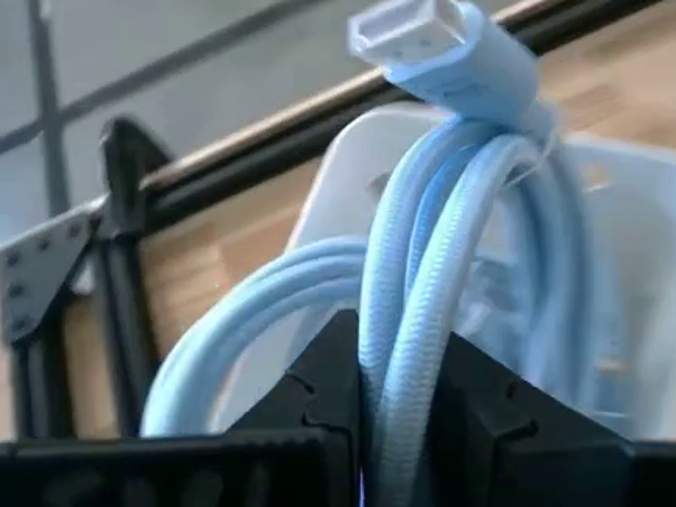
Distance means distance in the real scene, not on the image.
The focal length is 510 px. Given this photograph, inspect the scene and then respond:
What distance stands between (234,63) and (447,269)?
160.5 centimetres

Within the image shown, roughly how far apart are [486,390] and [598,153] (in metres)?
0.134

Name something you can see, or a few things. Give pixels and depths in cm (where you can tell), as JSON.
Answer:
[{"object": "light-blue coil", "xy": [409, 337], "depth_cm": 7.6}, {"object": "coiled light-blue USB cable", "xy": [469, 228]}]

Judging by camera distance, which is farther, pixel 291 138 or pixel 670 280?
pixel 291 138

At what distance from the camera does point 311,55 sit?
1475mm

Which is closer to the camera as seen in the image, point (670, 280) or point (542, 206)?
point (542, 206)

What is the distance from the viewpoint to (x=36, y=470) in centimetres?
3.6

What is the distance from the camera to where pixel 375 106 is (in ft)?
0.922

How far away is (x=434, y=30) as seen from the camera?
79 mm

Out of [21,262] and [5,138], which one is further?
[5,138]

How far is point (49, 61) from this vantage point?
1.755 meters

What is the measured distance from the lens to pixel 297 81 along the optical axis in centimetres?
145.1

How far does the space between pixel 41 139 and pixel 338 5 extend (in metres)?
1.034

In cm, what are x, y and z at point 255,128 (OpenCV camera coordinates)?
(-5.0, -7.5, 30.5)

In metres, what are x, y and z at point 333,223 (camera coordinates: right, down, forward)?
(-0.002, -0.011, 0.189)

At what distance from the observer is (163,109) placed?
153.9cm

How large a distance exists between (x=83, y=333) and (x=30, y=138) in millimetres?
1660

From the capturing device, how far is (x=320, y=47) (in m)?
1.477
